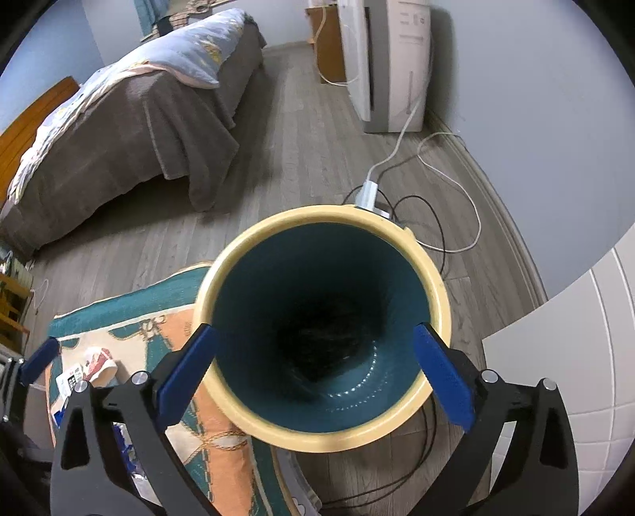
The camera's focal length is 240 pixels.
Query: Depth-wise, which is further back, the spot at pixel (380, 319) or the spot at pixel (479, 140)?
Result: The spot at pixel (479, 140).
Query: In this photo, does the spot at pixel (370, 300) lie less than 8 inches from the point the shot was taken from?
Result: No.
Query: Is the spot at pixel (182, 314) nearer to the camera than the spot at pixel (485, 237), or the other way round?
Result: The spot at pixel (182, 314).
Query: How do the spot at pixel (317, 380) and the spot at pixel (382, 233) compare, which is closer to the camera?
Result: The spot at pixel (382, 233).
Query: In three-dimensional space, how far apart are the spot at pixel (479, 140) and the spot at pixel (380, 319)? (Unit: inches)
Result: 22.7 inches.
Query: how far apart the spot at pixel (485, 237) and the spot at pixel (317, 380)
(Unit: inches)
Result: 20.9 inches.
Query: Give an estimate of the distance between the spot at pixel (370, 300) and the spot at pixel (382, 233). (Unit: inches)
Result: 6.3 inches.
